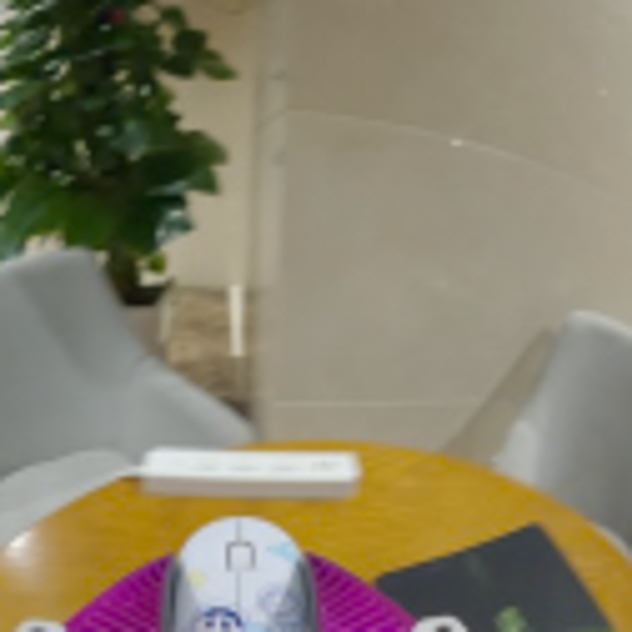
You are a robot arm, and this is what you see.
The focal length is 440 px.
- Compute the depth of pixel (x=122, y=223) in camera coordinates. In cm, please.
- It's 116.8 cm away.
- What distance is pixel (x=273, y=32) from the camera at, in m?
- Looks like 0.795 m.
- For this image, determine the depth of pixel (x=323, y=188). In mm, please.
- 809 mm, roughly.
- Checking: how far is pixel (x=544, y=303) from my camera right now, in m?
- 1.015 m, roughly.
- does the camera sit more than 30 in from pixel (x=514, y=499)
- no
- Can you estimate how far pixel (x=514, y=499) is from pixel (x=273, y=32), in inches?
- approx 37.3 in
